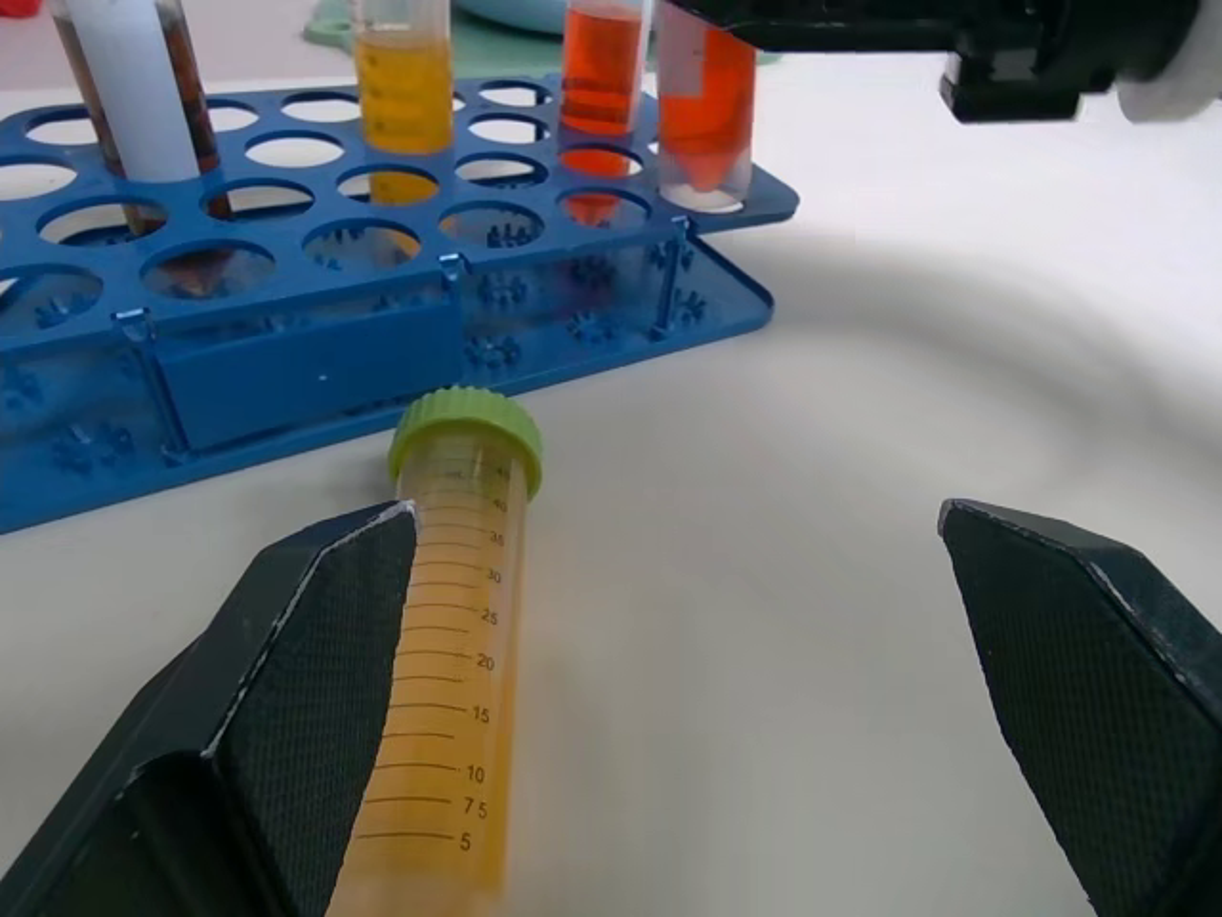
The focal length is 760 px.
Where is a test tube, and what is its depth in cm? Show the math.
Location: (707, 67)
Opposite edges: (661, 106), (753, 106)
Apparent size = 753 - 661 = 92 px
Real size ≈ 2.6 cm
Distance from the camera = focal length × real size / apparent size = 760 × 2.6 / 92 = 21.5 cm
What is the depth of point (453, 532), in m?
0.15
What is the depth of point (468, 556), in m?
0.14
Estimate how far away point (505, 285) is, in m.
0.25
